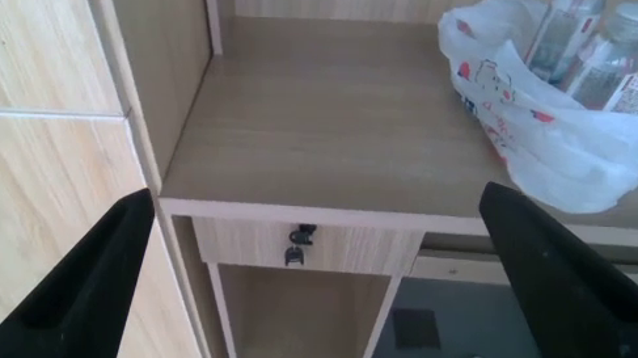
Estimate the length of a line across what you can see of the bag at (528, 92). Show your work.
Real size ~ 29.5 cm
Opposite edges: (452, 10), (621, 194)
Apparent size = sqrt((621 - 452)**2 + (194 - 10)**2) = 250 px
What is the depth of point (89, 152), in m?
0.451
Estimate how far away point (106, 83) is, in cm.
38.5
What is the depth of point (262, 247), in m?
0.550
